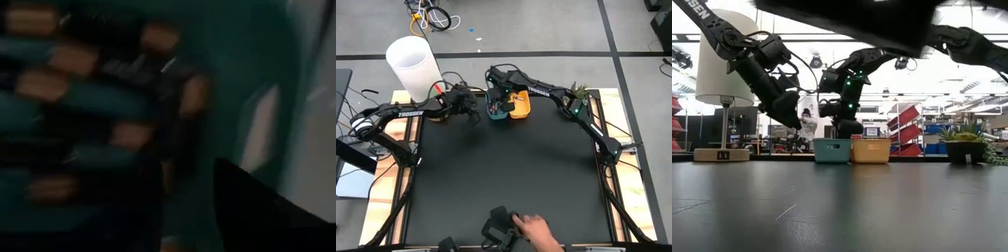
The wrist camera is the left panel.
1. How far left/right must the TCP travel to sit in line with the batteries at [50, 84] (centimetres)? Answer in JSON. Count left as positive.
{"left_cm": 5.6}
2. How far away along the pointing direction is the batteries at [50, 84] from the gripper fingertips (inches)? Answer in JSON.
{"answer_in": 0.9}
